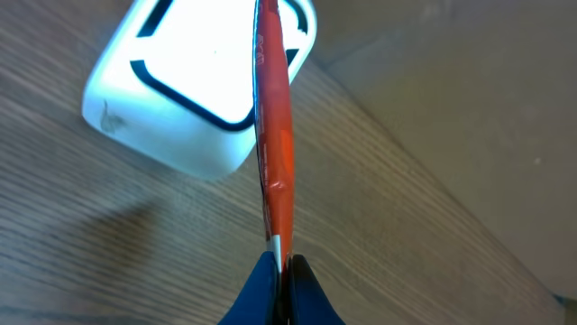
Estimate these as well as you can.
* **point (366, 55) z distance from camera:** 0.26 m
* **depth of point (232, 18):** 0.15 m
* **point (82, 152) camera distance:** 0.18 m
